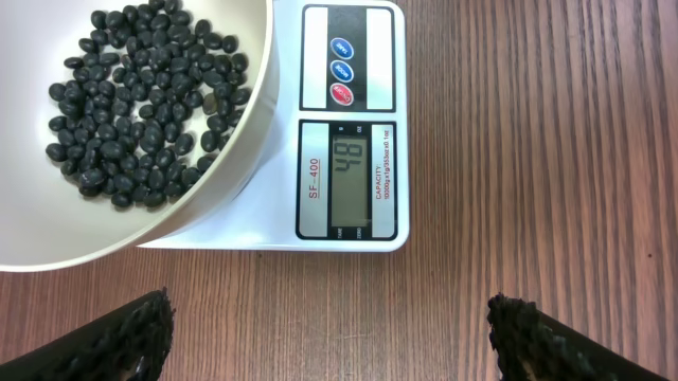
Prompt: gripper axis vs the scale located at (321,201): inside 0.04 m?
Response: Yes

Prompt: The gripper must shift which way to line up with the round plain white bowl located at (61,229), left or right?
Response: Left

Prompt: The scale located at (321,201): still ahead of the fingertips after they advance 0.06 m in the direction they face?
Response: Yes

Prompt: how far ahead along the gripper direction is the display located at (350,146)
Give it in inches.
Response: Approximately 4.6 in

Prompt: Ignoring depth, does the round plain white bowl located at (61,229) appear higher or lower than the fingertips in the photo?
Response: Higher

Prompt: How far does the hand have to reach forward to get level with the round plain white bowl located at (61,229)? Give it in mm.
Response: Approximately 64 mm

